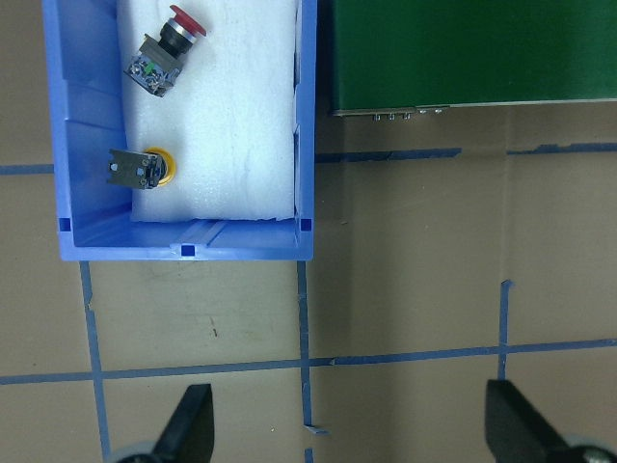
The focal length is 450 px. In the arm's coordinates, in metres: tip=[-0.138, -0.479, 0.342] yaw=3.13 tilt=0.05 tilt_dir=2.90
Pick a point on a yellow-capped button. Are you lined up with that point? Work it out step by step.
Yellow-capped button: pixel (144, 168)
Where the gripper would land: (309, 245)
Offset right in the picture ≈ -0.143 m
Offset up in the picture ≈ 0.088 m
Picture right, in the arm's axes = (cos(yaw), sin(yaw)) = (cos(3.13), sin(3.13)) = (-1.000, 0.012)
Picture up, in the arm's axes = (-sin(yaw), cos(yaw)) = (-0.012, -1.000)
Move = offset right × picture right + offset up × picture up = -0.143 × (-1.000, 0.012) + 0.088 × (-0.012, -1.000) = (0.142, -0.090) m
Target = tip + move = (-0.138, -0.479) + (0.142, -0.090) = (0.004, -0.569) m
Distance to move = √(0.142² + (-0.090)²) = 0.168 m
Lined up (within 0.02 m)? 0.168 ≥ 0.02, so no
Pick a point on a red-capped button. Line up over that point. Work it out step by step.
Red-capped button: pixel (163, 52)
Where the gripper would land: (309, 245)
Offset right in the picture ≈ -0.131 m
Offset up in the picture ≈ 0.193 m
Picture right, in the arm's axes = (cos(yaw), sin(yaw)) = (cos(3.13), sin(3.13)) = (-1.000, 0.012)
Picture up, in the arm's axes = (-sin(yaw), cos(yaw)) = (-0.012, -1.000)
Move = offset right × picture right + offset up × picture up = -0.131 × (-1.000, 0.012) + 0.193 × (-0.012, -1.000) = (0.129, -0.195) m
Target = tip + move = (-0.138, -0.479) + (0.129, -0.195) = (-0.009, -0.674) m
Distance to move = √(0.129² + (-0.195)²) = 0.234 m
Lined up already (within 0.02 m)? 0.234 ≥ 0.02, so no
